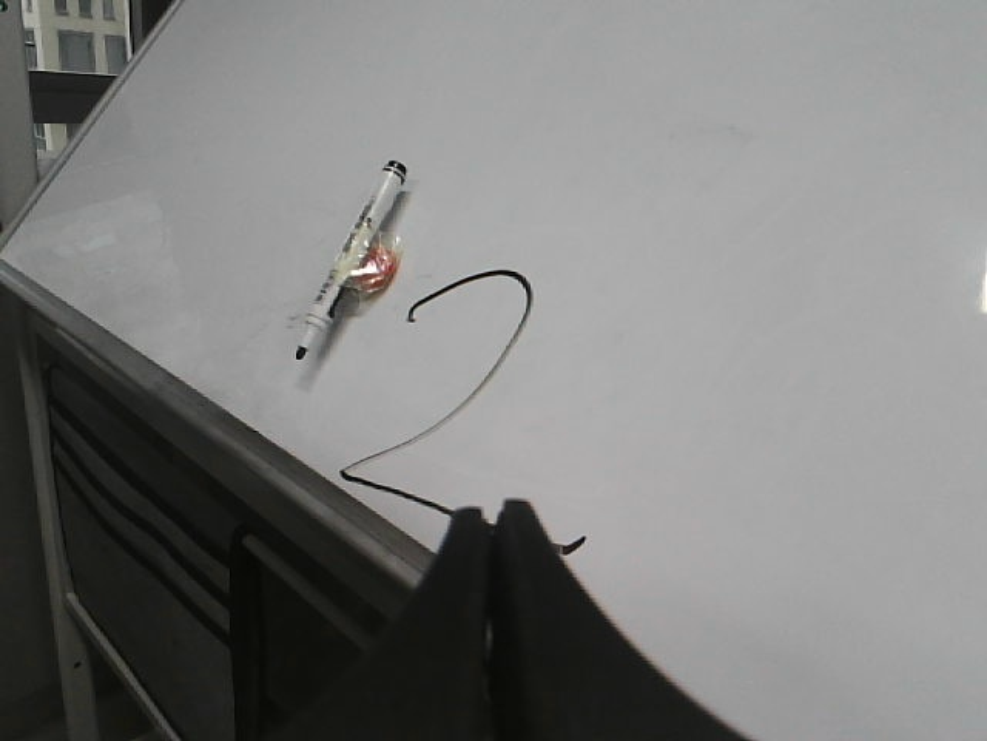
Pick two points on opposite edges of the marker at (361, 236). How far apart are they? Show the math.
True span ≈ 13.6 cm
Edges: (297, 359), (400, 163)
Span in the image = √((400 − 297)² + (359 − 163)²) = 221 px
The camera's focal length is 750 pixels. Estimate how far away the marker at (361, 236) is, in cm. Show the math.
Depth = focal length × true span ÷ span in the image = 750 × 13.6 ÷ 221 = 46.2 cm
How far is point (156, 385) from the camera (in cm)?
52.4
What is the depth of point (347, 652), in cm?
49.1
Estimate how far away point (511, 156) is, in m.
0.45
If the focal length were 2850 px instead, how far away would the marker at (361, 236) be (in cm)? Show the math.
Depth = focal length × true span ÷ span in the image = 2850 × 13.6 ÷ 221 = 175.4 cm
